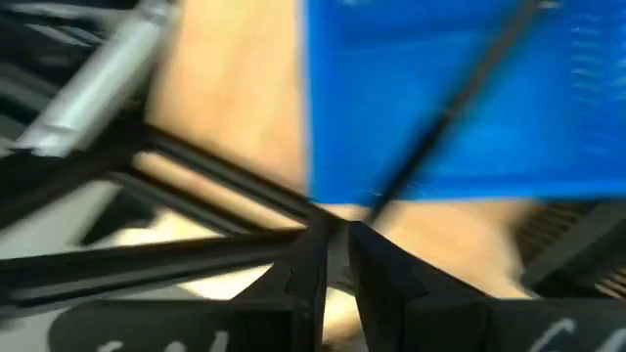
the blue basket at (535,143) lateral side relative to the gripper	right
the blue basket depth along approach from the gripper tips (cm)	12.8
